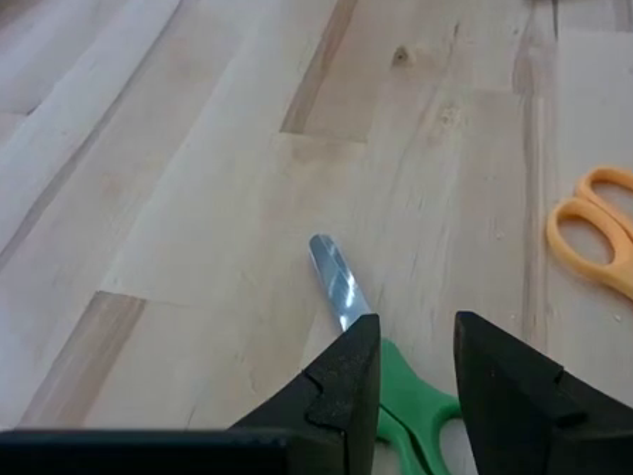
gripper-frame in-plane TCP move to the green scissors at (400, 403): Left: 2 millimeters / down: 42 millimeters.
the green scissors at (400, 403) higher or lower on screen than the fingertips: Lower.
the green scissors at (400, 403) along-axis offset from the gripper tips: 26 millimeters.
